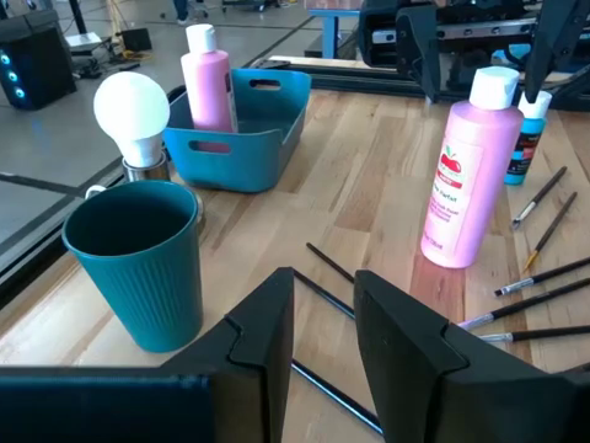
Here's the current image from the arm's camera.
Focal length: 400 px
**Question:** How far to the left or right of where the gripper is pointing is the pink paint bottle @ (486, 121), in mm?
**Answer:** 122 mm right

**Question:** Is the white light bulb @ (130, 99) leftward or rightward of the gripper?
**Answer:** left

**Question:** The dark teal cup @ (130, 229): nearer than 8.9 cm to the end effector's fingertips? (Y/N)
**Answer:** N

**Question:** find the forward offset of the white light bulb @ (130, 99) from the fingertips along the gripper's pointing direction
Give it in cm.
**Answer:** 22.6 cm

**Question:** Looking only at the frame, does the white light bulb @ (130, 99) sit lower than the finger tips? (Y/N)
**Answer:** N

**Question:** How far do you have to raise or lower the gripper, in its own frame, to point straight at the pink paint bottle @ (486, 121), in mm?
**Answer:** 30 mm up

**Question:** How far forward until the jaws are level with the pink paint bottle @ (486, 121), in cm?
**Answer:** 17.9 cm

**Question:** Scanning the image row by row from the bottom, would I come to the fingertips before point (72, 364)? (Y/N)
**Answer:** N

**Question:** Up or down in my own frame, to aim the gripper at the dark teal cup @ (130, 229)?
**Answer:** down

